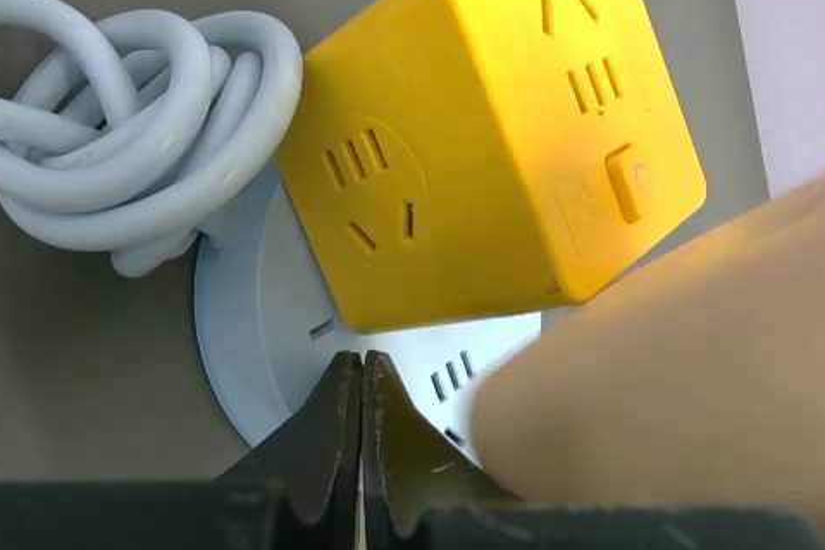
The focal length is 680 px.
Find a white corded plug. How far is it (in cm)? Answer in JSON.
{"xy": [135, 133], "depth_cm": 11.0}
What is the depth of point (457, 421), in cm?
16.7
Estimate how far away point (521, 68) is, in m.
0.11
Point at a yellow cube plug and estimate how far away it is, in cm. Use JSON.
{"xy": [488, 152], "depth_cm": 11.0}
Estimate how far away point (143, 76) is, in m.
0.13
